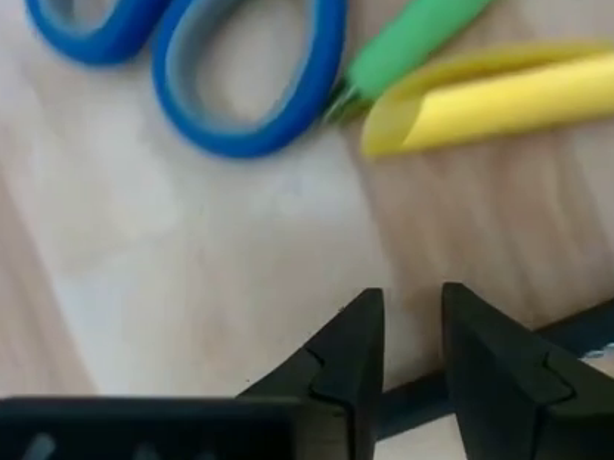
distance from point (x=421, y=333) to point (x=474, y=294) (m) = 0.015
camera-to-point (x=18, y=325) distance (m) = 0.134
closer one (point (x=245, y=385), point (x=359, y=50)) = point (x=359, y=50)
